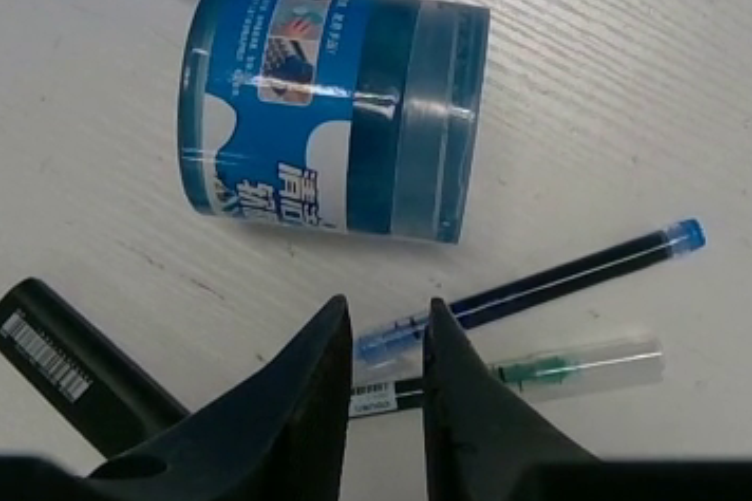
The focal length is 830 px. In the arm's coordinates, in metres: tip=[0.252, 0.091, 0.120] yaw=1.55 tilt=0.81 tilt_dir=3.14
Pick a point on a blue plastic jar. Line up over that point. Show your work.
Blue plastic jar: at (328, 106)
Where the gripper would land: (409, 251)
Offset right in the image ≈ -0.017 m
Offset up in the image ≈ 0.041 m
Image right, in the arm's axes = (cos(yaw), sin(yaw)) = (cos(1.55), sin(1.55)) = (0.021, 1.000)
Image up, in the arm's axes = (-sin(yaw), cos(yaw)) = (-1.000, 0.021)
Move = offset right * image right + offset up * image up = -0.017 * (0.021, 1.000) + 0.041 * (-1.000, 0.021) = (-0.041, -0.016) m
Target = tip + move = (0.252, 0.091) + (-0.041, -0.016) = (0.211, 0.075) m
Distance to move = sqrt((-0.041)^2 + (-0.016)^2) = 0.044 m
Lined up before the move (within 0.02 m)? 0.044 >= 0.02, so no
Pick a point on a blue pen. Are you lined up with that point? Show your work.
Blue pen: at (385, 343)
Where the gripper would land: (409, 251)
Offset right in the image ≈ -0.007 m
Offset up in the image ≈ -0.028 m
Image right, in the arm's axes = (cos(yaw), sin(yaw)) = (cos(1.55), sin(1.55)) = (0.021, 1.000)
Image up, in the arm's axes = (-sin(yaw), cos(yaw)) = (-1.000, 0.021)
Move = offset right * image right + offset up * image up = -0.007 * (0.021, 1.000) + (-0.028) * (-1.000, 0.021) = (0.028, -0.008) m
Target = tip + move = (0.252, 0.091) + (0.028, -0.008) = (0.280, 0.083) m
Distance to move = sqrt(0.028^2 + (-0.008)^2) = 0.029 m
Lined up (within 0.02 m)? 0.029 >= 0.02, so no
